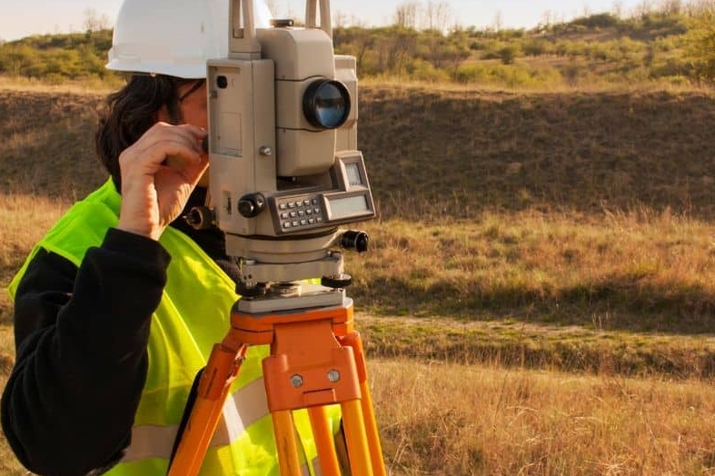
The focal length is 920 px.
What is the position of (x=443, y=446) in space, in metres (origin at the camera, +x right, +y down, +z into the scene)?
(0.39, 0.93, 4.14)

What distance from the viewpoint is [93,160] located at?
22162 millimetres

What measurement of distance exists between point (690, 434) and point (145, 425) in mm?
3374

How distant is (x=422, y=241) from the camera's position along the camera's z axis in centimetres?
1241

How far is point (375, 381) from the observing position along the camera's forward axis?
535cm

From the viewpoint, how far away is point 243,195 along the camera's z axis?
56.9 inches

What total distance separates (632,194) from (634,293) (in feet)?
24.3

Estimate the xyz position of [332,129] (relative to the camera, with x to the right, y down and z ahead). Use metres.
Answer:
(-0.04, -0.18, 1.49)

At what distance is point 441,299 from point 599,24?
39159 millimetres

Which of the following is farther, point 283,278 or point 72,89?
point 72,89

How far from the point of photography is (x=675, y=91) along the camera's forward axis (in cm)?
2018

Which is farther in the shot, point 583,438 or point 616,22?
point 616,22

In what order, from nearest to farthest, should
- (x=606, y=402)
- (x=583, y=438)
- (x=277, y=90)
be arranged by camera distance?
(x=277, y=90) → (x=583, y=438) → (x=606, y=402)

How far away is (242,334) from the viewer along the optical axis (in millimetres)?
1535

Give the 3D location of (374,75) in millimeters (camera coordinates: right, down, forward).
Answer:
(524, -4921, 27797)

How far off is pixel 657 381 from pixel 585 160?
11680 millimetres

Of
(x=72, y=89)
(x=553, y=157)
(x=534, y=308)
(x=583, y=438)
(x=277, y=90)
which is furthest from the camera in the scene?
(x=72, y=89)

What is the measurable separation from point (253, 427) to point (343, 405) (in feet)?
0.75

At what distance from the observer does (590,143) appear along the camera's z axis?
738 inches

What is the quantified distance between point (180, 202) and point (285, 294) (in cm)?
23

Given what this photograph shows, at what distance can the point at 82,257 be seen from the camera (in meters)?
1.51

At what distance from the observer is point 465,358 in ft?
26.8
